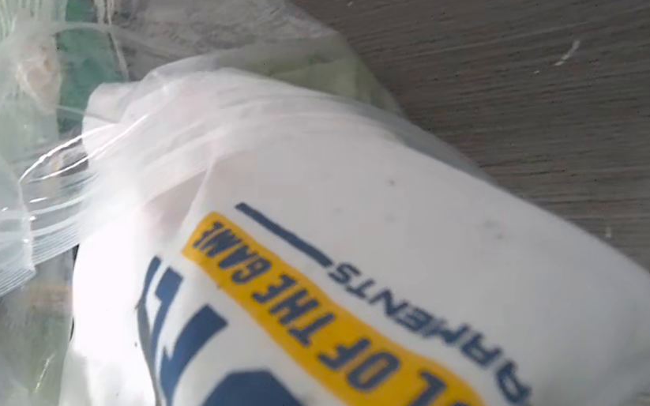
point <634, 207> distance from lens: 0.221 m
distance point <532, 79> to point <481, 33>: 0.029 m
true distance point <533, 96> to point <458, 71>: 0.033 m
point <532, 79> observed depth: 0.236 m
